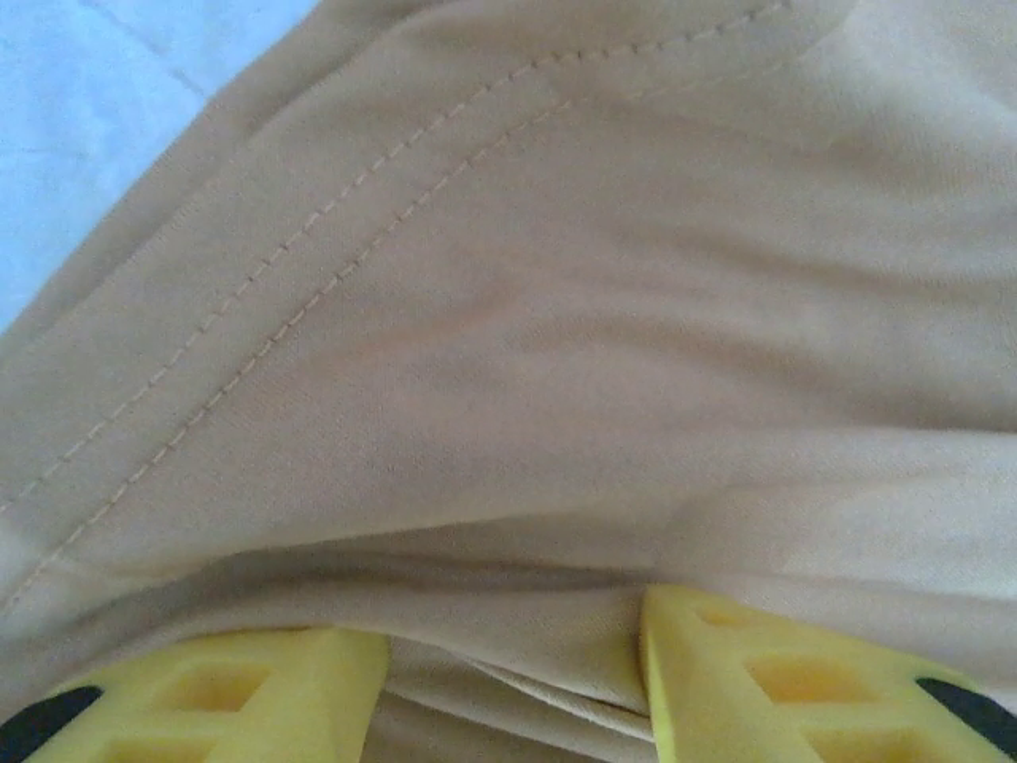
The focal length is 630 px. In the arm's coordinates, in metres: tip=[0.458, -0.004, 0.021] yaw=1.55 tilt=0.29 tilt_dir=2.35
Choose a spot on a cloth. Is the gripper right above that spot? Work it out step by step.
Cloth: pixel (510, 313)
Spot straight below the gripper: (504, 619)
Offset right in the picture ~ 0.001 m
Offset up in the picture ~ 0.045 m
Picture right, in the arm's axes = (cos(yaw), sin(yaw)) = (cos(1.55), sin(1.55)) = (0.021, 1.000)
Picture up, in the arm's axes = (-sin(yaw), cos(yaw)) = (-1.000, 0.021)
Move = offset right * picture right + offset up * picture up = 0.001 * (0.021, 1.000) + 0.045 * (-1.000, 0.021) = (-0.045, 0.002) m
Target = tip + move = (0.458, -0.004) + (-0.045, 0.002) = (0.413, -0.002) m
Length of the move = sqrt((-0.045)**2 + 0.002**2) = 0.045 m
Lined up (within 0.02 m)? 0.045 >= 0.02, so no
